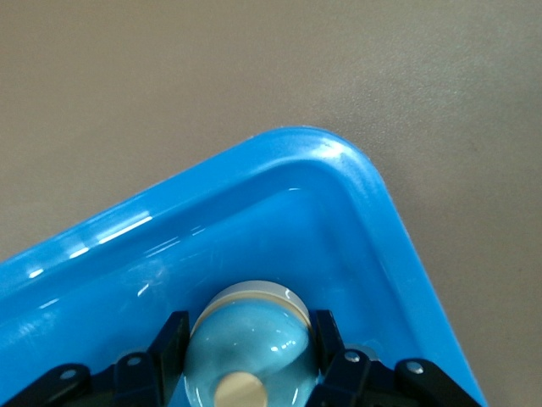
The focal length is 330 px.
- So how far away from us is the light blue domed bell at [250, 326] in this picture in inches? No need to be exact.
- approximately 5 inches
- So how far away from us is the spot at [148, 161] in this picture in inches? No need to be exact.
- approximately 6 inches
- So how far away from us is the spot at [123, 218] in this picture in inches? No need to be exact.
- approximately 5 inches
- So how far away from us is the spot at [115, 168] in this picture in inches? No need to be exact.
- approximately 7 inches
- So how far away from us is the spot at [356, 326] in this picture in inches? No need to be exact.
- approximately 6 inches
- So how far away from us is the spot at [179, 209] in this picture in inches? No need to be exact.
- approximately 5 inches
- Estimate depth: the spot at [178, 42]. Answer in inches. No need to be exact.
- approximately 6 inches
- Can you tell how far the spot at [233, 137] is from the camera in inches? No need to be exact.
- approximately 6 inches
